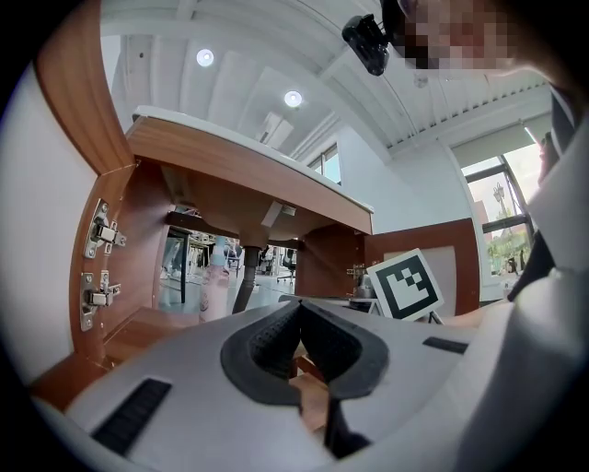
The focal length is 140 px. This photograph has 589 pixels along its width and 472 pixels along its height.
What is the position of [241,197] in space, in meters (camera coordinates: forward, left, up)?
(0.265, 0.110, 0.071)

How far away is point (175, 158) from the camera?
0.435 ft

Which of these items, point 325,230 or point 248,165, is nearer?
point 248,165

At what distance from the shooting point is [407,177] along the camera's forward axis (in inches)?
74.82

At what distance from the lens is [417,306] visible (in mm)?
94

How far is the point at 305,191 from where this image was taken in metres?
0.25

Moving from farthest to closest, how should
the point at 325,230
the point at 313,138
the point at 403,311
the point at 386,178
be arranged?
the point at 313,138 > the point at 386,178 > the point at 325,230 > the point at 403,311

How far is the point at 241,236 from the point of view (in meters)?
0.34

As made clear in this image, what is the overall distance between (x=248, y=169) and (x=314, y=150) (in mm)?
5145

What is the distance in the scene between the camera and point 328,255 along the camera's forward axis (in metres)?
0.51

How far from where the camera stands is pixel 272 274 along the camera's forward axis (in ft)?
15.09

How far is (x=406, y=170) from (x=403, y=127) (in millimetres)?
736

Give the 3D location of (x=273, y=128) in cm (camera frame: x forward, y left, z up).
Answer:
(418.0, 79.0, 365.5)

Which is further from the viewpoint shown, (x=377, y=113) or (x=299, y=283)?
(x=377, y=113)

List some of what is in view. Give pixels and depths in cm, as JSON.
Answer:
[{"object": "bottle", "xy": [213, 285], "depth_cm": 19.2}]

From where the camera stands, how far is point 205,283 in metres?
0.19

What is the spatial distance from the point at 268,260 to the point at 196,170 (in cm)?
517.3

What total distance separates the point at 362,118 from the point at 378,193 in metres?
1.33
